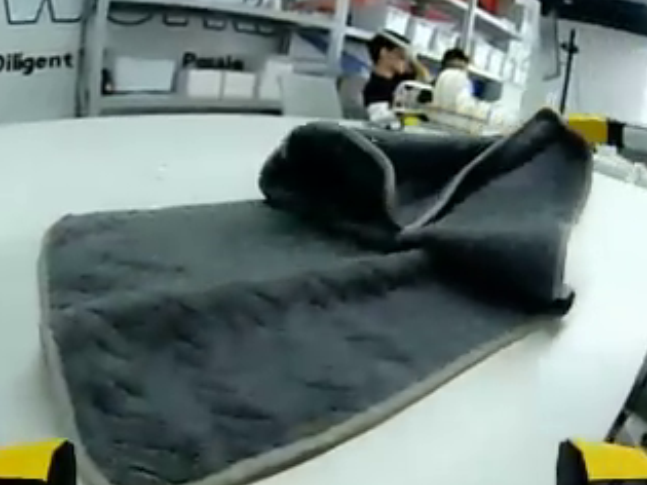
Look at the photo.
<question>Pick the farther one: the spot at pixel (x=434, y=25) or the spot at pixel (x=452, y=407).</question>
<answer>The spot at pixel (x=434, y=25).</answer>
<question>How far is the spot at pixel (x=25, y=99) from where the picture was taken?</question>
<answer>Roughly 204.8 centimetres.</answer>
<question>Can you estimate how far the spot at pixel (x=426, y=307) is from the spot at pixel (x=58, y=381)?</question>
<answer>Roughly 23.9 centimetres.</answer>
